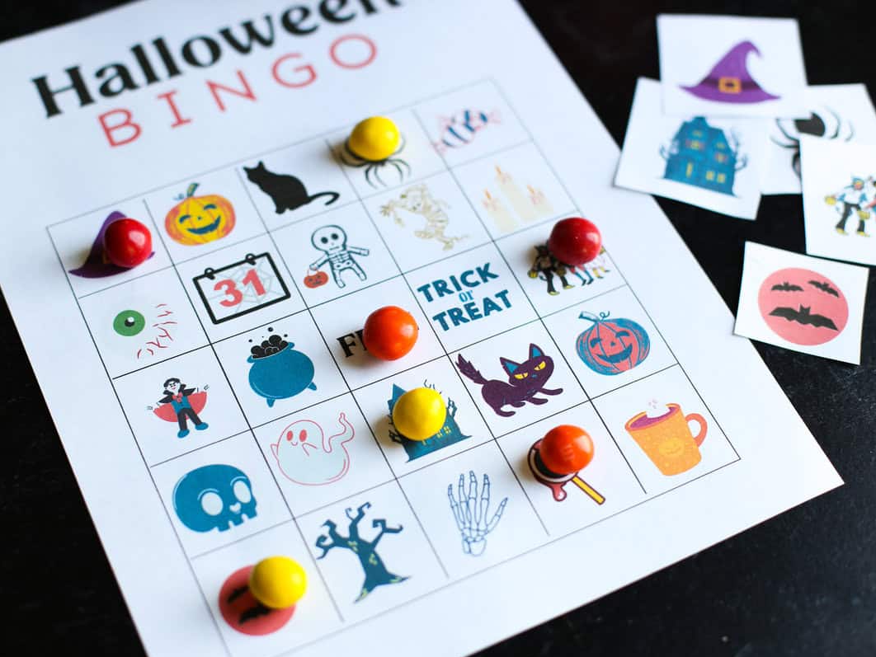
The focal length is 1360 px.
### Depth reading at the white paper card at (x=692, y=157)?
The white paper card at (x=692, y=157) sits about 17 in away.

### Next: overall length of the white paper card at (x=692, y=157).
I'd guess 2 in.

